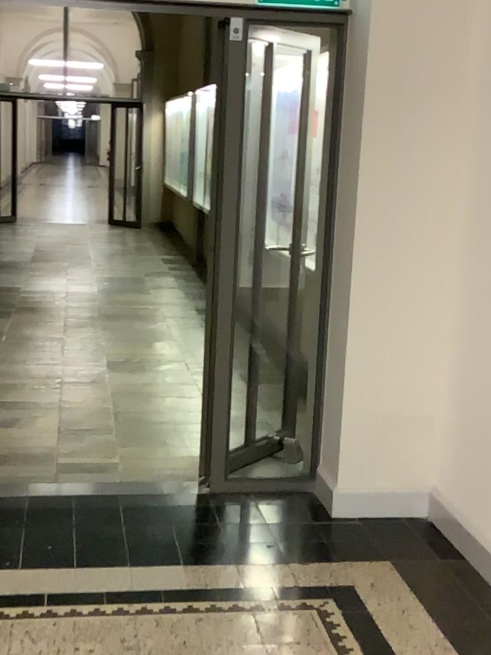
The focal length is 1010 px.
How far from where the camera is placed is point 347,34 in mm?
4061

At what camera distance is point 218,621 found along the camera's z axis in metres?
3.40

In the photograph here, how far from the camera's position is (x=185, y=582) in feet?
11.9

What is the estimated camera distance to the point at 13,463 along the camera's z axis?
4.77m

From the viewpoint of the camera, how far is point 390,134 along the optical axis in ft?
13.5

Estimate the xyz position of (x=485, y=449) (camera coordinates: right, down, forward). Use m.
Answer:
(0.93, 0.47, 3.98)

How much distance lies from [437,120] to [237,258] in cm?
102

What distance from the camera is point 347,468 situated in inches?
172

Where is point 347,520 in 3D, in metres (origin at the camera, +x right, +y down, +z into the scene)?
(0.43, 0.82, 4.32)

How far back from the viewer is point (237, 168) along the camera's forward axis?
4.32 metres

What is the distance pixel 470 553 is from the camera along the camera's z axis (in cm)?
399

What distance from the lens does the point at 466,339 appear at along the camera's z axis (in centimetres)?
422

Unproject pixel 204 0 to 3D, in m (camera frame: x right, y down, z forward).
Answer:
(-0.17, -1.36, 4.17)
